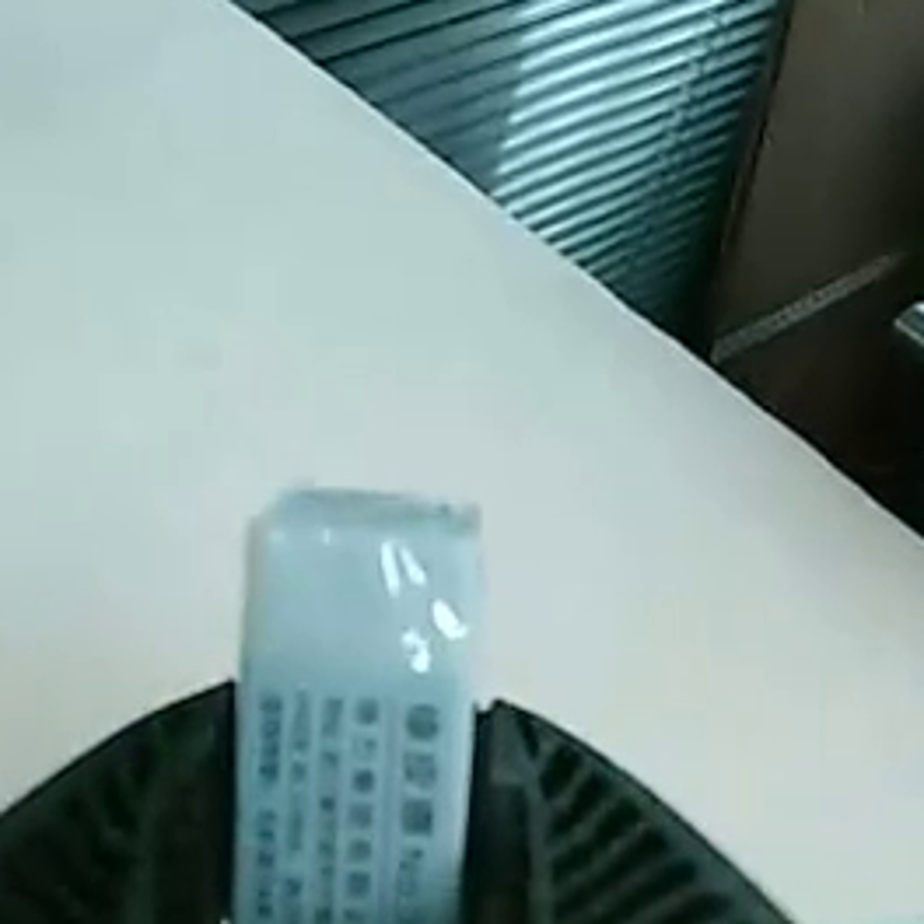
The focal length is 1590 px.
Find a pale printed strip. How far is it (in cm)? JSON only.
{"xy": [358, 663], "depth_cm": 12.8}
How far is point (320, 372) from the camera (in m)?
0.51
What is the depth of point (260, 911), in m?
0.13
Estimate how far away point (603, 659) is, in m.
0.45
